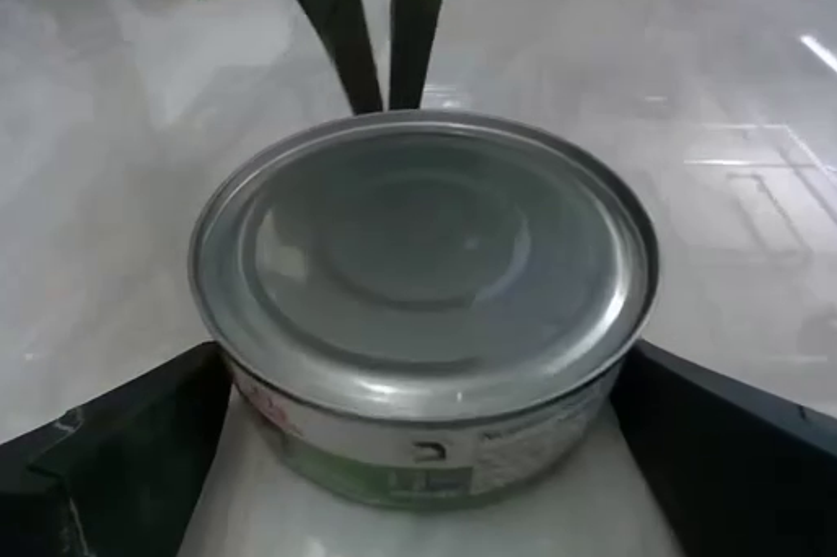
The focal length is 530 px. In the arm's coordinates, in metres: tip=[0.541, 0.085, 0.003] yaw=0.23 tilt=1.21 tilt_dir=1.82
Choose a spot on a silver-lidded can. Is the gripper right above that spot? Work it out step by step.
Silver-lidded can: at (424, 282)
Spot straight below the gripper: (432, 370)
Offset right in the picture ≈ -0.002 m
Offset up in the picture ≈ -0.001 m
Picture right, in the arm's axes = (cos(yaw), sin(yaw)) = (cos(0.23), sin(0.23)) = (0.974, 0.228)
Picture up, in the arm's axes = (-sin(yaw), cos(yaw)) = (-0.228, 0.974)
Move = offset right × picture right + offset up × picture up = -0.002 × (0.974, 0.228) + (-0.001) × (-0.228, 0.974) = (-0.002, -0.001) m
Goal = tip + move = (0.541, 0.085) + (-0.002, -0.001) = (0.539, 0.084) m
Length of the move = √((-0.002)² + (-0.001)²) = 0.002 m
Lined up (within 0.02 m)? 0.002 < 0.02, so yes
